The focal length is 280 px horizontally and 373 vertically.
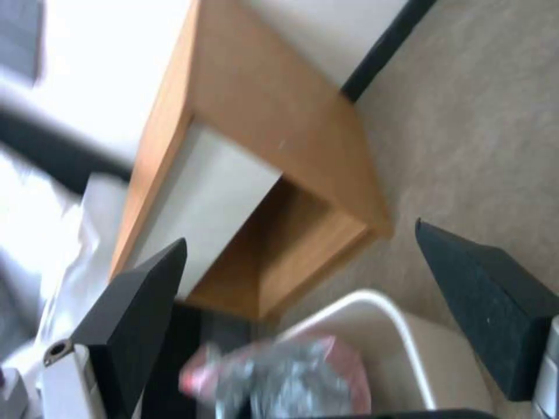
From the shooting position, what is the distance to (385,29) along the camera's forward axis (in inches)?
25.90

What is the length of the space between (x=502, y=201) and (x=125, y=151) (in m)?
0.870

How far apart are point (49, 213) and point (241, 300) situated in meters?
0.481

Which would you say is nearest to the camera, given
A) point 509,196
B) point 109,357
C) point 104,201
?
point 109,357

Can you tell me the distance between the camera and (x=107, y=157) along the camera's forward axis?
2.605 feet

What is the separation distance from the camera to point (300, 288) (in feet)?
2.277

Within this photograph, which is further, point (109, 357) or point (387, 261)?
point (387, 261)

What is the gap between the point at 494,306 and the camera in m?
0.082

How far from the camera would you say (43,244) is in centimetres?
65.1

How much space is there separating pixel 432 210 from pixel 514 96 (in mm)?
185

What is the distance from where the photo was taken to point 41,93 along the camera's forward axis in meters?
0.669

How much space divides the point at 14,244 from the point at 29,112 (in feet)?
0.816

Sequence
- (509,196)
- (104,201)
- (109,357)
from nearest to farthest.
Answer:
(109,357) < (509,196) < (104,201)

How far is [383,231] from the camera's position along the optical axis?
1.863ft

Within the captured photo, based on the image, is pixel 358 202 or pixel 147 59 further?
pixel 147 59

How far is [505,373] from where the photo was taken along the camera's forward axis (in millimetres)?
79

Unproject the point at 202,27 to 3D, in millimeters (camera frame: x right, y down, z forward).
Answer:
(-121, -214, 443)

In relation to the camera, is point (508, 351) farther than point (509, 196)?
No

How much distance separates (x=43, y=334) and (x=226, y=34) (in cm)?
55.6

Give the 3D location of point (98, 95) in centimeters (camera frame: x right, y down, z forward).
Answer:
(-44.4, -20.8, 68.8)

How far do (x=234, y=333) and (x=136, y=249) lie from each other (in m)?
0.417

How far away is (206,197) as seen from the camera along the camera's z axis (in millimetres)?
448

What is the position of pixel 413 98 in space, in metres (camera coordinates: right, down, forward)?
(0.293, -0.183, 0.622)
